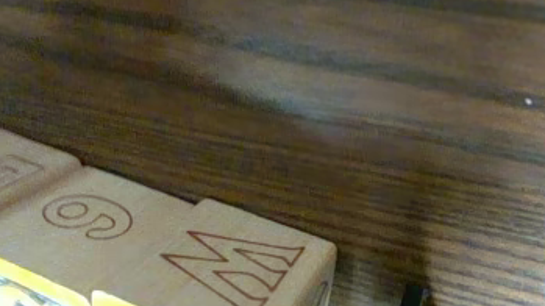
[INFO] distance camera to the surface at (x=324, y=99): 8 centimetres.
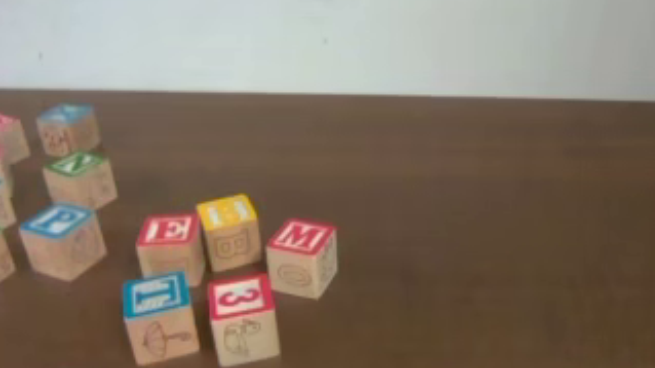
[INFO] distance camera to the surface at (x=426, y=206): 45 centimetres.
